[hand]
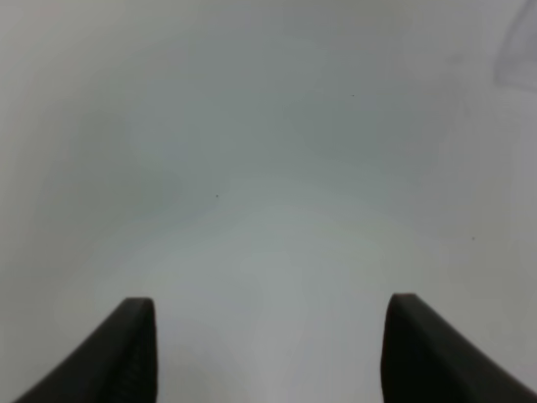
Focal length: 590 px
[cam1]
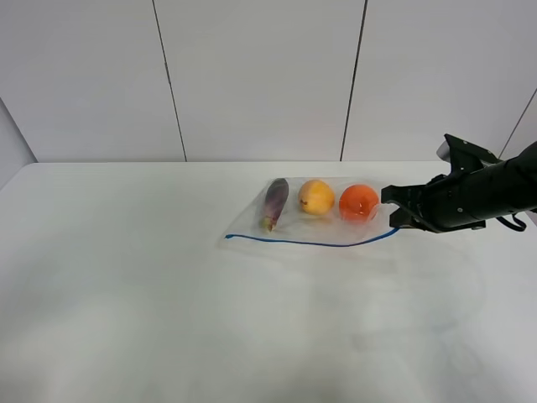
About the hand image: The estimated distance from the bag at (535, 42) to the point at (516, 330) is 28.1 centimeters.
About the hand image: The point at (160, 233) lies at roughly 42.4 centimeters from the camera.
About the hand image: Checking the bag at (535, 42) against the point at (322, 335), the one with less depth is the point at (322, 335).
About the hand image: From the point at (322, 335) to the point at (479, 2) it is 36.3 centimeters.
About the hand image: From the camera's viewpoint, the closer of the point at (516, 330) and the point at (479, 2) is the point at (516, 330).
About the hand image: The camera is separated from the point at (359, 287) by 41.0 centimeters.
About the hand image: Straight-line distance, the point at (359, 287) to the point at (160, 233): 14.5 centimeters.
